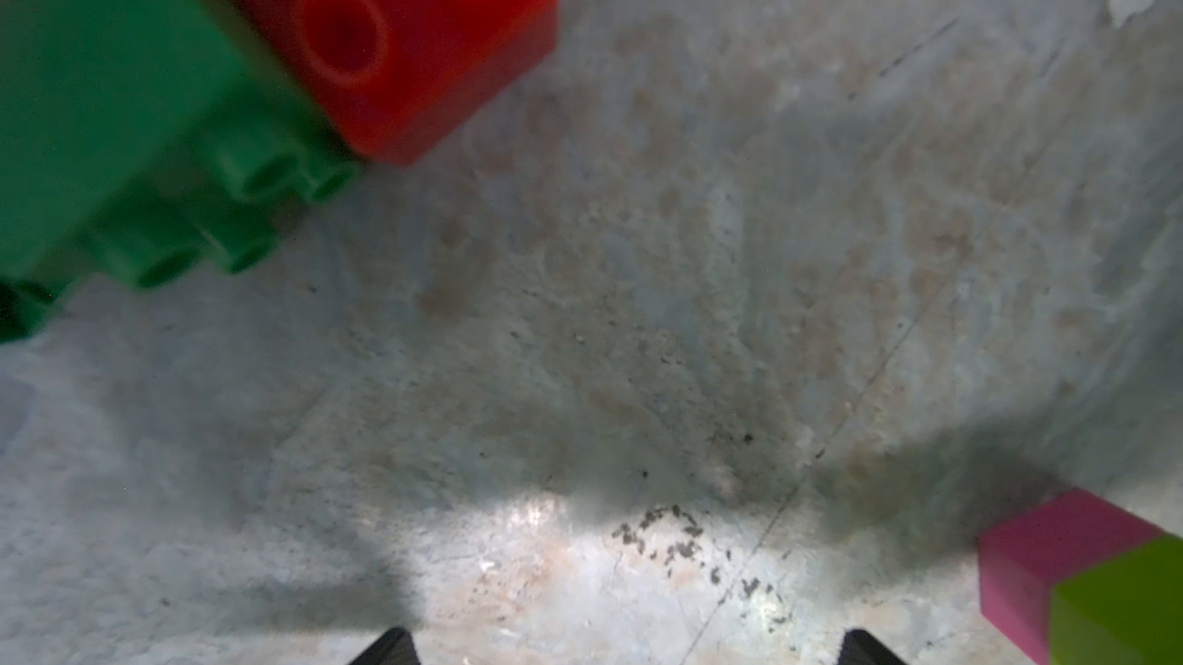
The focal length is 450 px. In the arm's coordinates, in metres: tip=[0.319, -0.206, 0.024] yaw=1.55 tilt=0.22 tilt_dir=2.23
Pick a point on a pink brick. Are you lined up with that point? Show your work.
Pink brick: pixel (1078, 529)
Spot straight below the gripper: (617, 592)
Error right in the picture ≈ 0.116 m
Error up in the picture ≈ 0.011 m
Picture right, in the arm's axes = (cos(yaw), sin(yaw)) = (cos(1.55), sin(1.55)) = (0.021, 1.000)
Picture up, in the arm's axes = (-sin(yaw), cos(yaw)) = (-1.000, 0.021)
Move = error right × picture right + error up × picture up = 0.116 × (0.021, 1.000) + 0.011 × (-1.000, 0.021) = (-0.009, 0.116) m
Target = tip + move = (0.319, -0.206) + (-0.009, 0.116) = (0.310, -0.090) m
Distance to move = √((-0.009)² + 0.116²) = 0.116 m
Lined up (within 0.02 m)? 0.116 ≥ 0.02, so no
